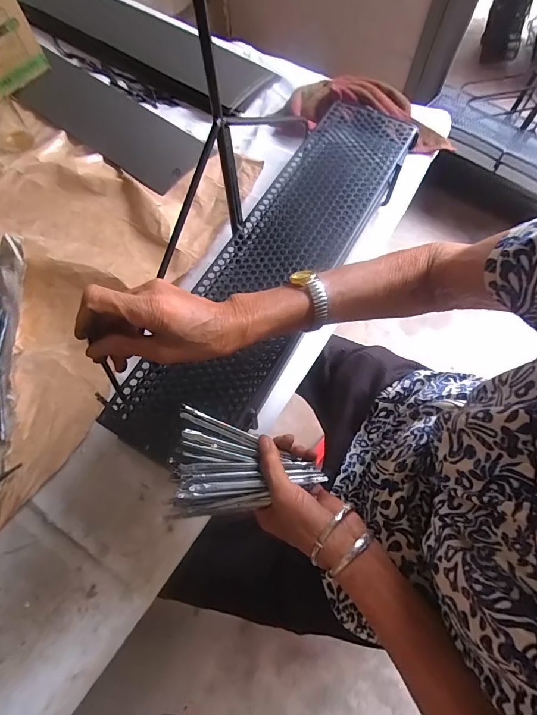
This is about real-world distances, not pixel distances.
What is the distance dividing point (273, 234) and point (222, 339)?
9.74 inches

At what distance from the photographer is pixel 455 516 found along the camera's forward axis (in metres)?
0.29

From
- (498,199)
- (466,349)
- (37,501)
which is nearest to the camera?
(37,501)

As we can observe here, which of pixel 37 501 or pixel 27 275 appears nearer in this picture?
pixel 37 501

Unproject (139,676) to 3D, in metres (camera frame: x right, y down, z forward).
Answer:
(-0.291, 0.717, 0.813)

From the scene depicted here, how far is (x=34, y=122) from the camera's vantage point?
2.327 feet

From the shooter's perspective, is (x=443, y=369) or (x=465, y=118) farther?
(x=465, y=118)

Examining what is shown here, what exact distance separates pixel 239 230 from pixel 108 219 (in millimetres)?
269

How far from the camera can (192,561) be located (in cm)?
48.7

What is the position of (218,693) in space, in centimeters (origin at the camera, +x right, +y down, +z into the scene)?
(-11.6, 78.5, 84.4)

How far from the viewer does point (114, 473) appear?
0.46m

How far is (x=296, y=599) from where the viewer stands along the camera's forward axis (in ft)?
1.56

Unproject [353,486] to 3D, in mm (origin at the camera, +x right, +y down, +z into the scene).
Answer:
(115, 176, 493)

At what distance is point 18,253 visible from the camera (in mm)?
545

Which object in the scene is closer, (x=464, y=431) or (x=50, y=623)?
(x=464, y=431)

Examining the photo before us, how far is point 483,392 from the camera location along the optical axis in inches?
13.46

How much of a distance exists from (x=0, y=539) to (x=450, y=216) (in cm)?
158.9

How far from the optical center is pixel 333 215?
1.672ft

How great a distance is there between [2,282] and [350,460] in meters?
0.59

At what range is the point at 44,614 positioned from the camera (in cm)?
40.3

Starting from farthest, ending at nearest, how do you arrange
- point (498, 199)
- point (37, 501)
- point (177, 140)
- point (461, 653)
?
point (498, 199), point (177, 140), point (37, 501), point (461, 653)

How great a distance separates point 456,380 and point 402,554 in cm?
22.8

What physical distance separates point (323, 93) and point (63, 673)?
38.10 inches
